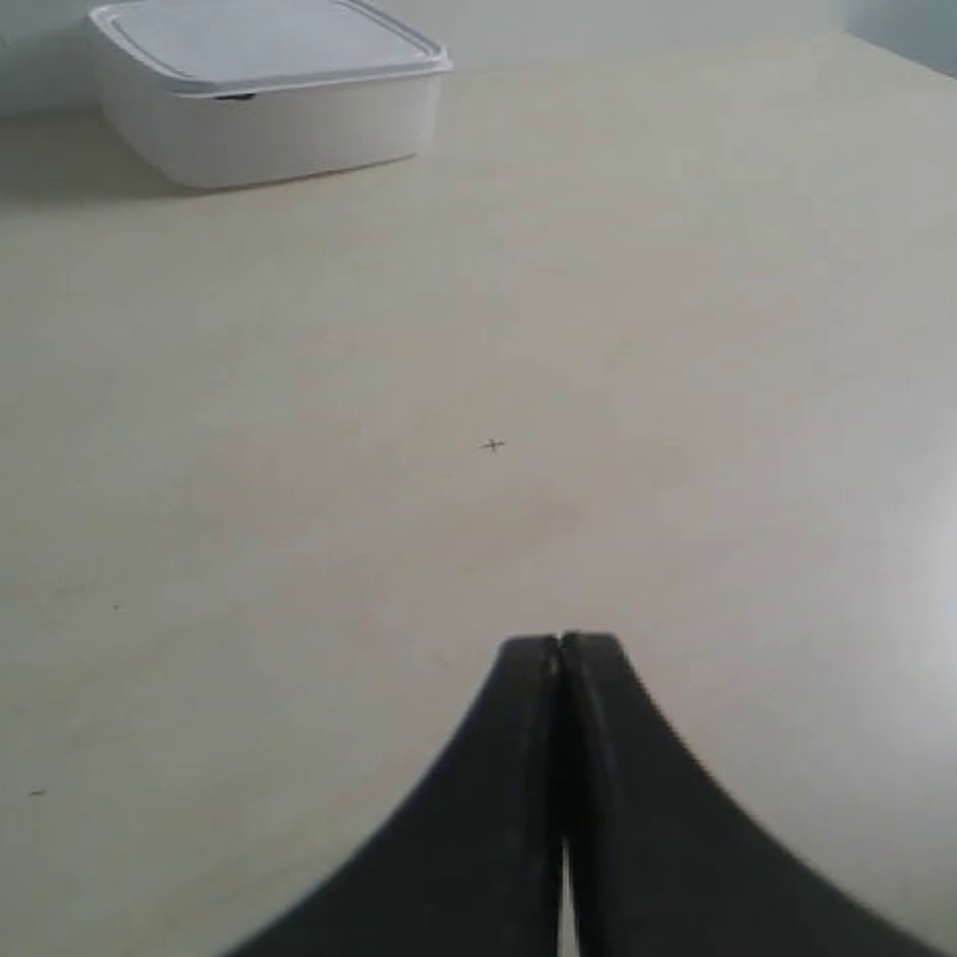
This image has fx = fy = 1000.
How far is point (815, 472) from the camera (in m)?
0.441
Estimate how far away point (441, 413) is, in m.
0.434
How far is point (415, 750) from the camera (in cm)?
30.2
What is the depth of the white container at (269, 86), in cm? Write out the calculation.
True span ~ 19.0 cm
Edge pixels: (102, 94), (437, 94)
Apparent span = 437 - 102 = 335 px
Depth = focal length * true span / apparent span = 1000 * 19.0 / 335 = 56.7 cm
